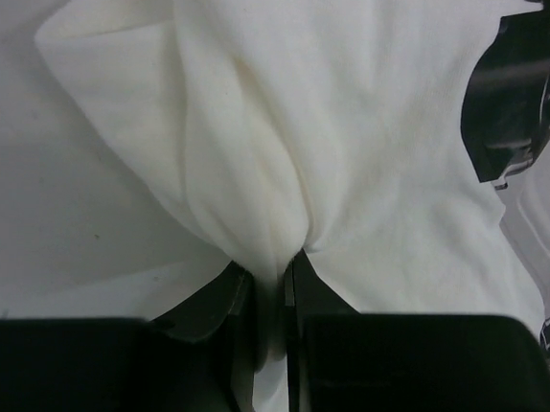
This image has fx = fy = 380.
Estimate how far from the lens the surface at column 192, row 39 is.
Around 11.2 cm
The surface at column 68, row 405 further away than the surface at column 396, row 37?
Nope
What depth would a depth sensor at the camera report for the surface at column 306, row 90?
Around 11.9 cm
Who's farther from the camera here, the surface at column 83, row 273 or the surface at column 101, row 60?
The surface at column 83, row 273
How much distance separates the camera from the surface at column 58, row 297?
Around 14.2 cm
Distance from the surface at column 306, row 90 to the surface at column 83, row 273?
Around 10.5 cm
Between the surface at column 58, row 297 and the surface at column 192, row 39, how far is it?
Around 10.6 cm
